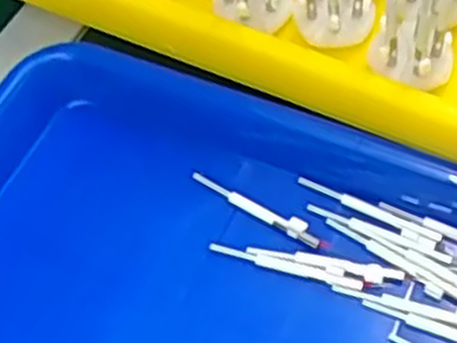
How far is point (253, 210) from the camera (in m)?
0.359
